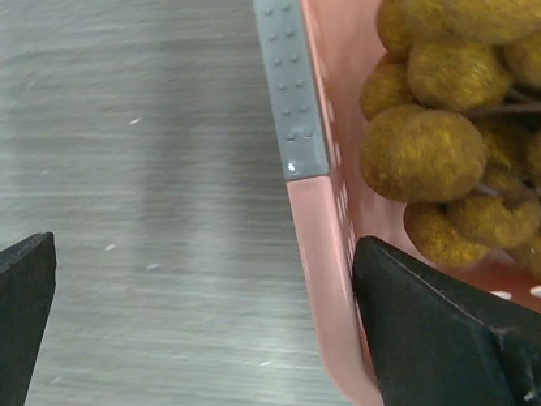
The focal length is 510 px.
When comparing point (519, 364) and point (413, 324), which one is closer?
point (519, 364)

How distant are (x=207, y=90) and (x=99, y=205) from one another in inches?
2.78

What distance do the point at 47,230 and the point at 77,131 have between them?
4.8 centimetres

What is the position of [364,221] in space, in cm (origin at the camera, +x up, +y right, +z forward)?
(-0.7, 3.6, 20.7)

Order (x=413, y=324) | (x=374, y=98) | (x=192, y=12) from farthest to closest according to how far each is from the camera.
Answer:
(x=192, y=12) > (x=374, y=98) > (x=413, y=324)

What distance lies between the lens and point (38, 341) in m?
0.131

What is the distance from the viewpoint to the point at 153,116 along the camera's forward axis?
8.52 inches

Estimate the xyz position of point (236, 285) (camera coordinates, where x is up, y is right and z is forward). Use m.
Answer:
(-0.035, -0.015, 0.222)

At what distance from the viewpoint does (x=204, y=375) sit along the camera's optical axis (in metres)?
0.228

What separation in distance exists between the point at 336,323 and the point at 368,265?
0.018m

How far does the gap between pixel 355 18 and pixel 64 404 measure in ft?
0.708

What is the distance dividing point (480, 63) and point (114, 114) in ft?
0.482

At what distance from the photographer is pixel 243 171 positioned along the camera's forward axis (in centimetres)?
21.6

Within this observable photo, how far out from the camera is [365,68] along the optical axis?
0.663ft

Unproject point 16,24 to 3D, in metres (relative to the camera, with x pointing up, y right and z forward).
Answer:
(0.081, -0.115, 0.217)

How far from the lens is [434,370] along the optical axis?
0.331ft

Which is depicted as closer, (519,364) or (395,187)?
(519,364)

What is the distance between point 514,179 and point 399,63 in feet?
0.156

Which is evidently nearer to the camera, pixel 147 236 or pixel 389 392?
pixel 389 392

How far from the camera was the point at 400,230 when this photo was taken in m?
0.206

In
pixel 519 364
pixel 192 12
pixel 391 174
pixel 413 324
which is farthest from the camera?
pixel 192 12

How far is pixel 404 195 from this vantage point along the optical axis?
5.55 inches

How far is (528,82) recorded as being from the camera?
5.48 inches
